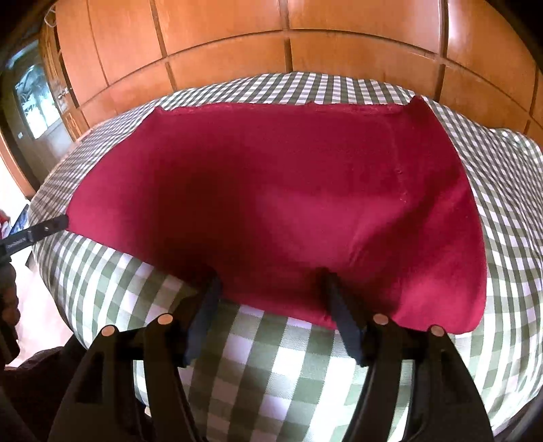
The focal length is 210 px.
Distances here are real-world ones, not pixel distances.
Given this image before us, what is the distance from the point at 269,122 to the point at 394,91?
315mm

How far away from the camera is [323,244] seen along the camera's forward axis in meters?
0.12

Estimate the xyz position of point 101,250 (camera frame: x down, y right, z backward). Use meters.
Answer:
(0.018, -0.148, -0.138)

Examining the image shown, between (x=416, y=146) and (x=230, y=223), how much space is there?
16.4 centimetres

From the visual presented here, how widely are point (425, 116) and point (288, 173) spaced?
0.523 feet

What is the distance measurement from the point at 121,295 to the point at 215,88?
0.48m

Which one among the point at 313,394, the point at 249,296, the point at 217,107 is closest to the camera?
the point at 313,394

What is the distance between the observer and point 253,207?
0.14 m

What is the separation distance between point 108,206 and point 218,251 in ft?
0.44

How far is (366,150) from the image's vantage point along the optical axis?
0.15 metres

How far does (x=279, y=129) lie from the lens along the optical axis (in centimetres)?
17.8

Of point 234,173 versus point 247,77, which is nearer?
point 234,173

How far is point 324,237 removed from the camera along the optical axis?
12.0 cm

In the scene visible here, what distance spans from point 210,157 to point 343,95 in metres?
0.27

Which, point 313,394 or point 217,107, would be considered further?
point 217,107

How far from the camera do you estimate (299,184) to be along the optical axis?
0.14 metres

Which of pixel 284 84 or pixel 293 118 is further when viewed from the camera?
pixel 284 84

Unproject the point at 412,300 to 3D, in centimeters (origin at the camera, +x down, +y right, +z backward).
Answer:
(3.9, 7.6, -9.1)

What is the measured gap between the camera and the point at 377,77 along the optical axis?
35.9cm

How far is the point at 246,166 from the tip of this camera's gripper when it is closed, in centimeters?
9.1

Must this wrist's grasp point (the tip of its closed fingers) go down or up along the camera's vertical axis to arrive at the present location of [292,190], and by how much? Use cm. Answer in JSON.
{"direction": "up", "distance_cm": 6.2}

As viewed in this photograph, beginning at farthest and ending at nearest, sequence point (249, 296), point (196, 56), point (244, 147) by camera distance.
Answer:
1. point (196, 56)
2. point (244, 147)
3. point (249, 296)

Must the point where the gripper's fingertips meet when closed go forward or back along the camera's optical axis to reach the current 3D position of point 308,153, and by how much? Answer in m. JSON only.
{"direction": "forward", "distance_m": 0.026}

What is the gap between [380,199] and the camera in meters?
0.13

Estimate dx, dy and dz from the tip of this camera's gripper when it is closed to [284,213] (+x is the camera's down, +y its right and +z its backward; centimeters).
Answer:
(-4.6, 0.7, -0.1)

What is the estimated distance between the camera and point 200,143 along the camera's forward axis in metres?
0.18

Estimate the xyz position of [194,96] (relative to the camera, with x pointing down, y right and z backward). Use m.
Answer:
(-0.322, -0.187, -0.410)
